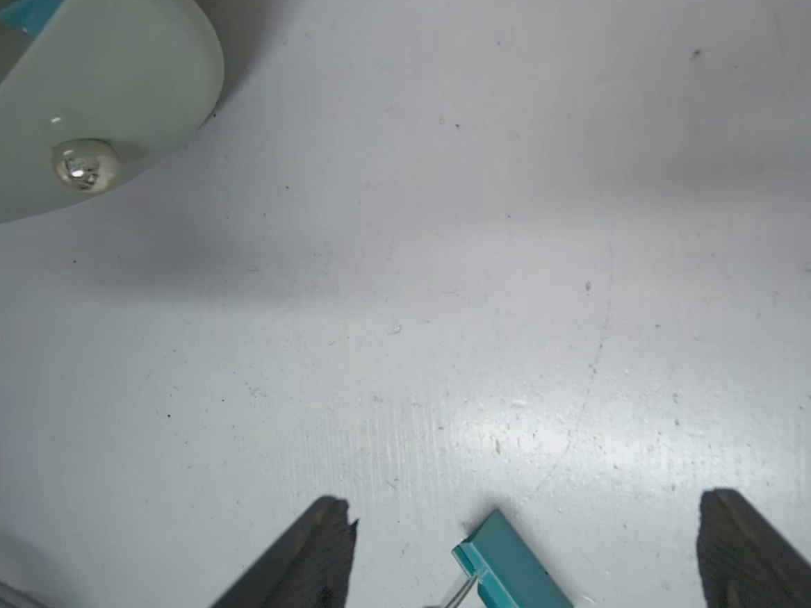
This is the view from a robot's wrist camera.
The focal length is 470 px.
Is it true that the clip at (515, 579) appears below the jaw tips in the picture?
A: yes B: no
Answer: A
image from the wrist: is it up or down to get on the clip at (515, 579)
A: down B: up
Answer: A
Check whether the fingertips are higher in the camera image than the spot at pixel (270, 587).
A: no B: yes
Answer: B
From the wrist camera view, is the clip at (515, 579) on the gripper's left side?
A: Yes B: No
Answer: B
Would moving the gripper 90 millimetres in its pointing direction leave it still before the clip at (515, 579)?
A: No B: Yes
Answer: A
